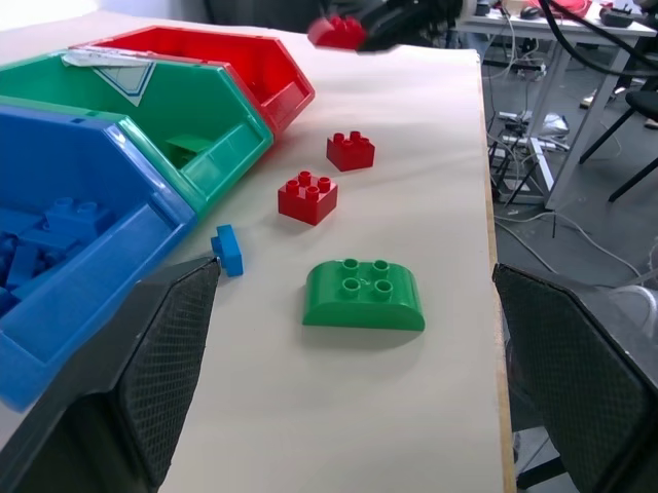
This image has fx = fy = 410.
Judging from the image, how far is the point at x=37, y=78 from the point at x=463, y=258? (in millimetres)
Looks like 338 mm.
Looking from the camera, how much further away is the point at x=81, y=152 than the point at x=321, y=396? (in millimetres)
Around 40 mm, I think.
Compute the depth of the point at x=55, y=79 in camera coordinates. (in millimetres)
Estimated at 313 mm.
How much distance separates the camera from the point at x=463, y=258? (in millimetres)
Close to 258 mm.
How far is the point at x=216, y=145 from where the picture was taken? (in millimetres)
I'd estimate 275 mm.
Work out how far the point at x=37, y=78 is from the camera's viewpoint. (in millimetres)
Looks like 302 mm.
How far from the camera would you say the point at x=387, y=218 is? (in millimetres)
I'd say 293 mm.
